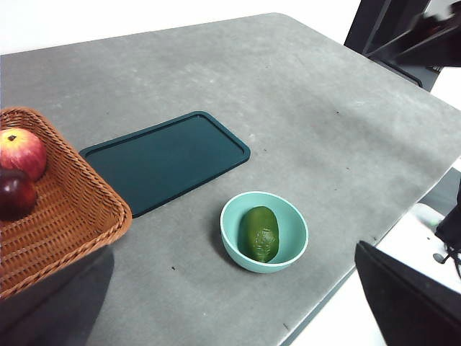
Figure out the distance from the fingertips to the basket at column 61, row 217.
roughly 40.2 cm
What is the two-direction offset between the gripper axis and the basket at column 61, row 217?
left 23.8 cm, then down 14.1 cm
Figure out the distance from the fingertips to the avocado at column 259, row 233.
roughly 32.3 cm
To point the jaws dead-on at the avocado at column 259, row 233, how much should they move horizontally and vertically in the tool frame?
right 3.1 cm, then down 16.0 cm
